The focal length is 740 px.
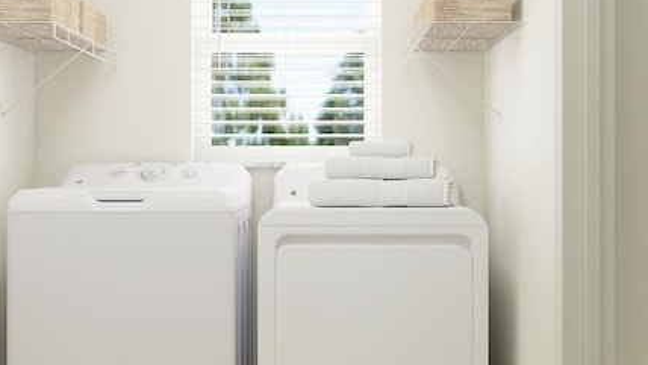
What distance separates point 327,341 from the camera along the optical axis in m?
2.12

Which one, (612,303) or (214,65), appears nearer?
(612,303)

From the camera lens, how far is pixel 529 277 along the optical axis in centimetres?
206

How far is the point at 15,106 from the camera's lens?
8.52 feet

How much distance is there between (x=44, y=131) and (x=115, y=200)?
61cm

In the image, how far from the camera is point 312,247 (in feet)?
6.94

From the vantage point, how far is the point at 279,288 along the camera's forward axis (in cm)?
212

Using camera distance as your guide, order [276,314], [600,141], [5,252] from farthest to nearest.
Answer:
[5,252], [276,314], [600,141]

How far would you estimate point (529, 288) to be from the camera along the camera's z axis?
2061 mm

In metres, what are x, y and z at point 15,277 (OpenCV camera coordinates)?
(-0.89, 0.28, 2.15)

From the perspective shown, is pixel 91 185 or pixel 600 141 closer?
pixel 600 141

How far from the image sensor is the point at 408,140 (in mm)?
2753

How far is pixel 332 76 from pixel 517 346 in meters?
1.23

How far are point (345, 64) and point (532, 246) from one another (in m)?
1.15

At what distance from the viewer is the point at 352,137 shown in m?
2.85

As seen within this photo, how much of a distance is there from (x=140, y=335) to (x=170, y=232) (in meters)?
0.31

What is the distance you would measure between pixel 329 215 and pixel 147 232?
20.8 inches

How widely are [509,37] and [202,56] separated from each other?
1.18 metres

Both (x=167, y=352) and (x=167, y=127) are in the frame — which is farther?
(x=167, y=127)

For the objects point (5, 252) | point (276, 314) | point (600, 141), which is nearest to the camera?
point (600, 141)

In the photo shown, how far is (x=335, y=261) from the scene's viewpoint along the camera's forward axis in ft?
6.92

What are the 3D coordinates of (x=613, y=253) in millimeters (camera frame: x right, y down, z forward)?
(690, 169, 1748)

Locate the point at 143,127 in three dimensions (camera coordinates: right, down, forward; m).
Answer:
(-0.68, -0.20, 2.76)
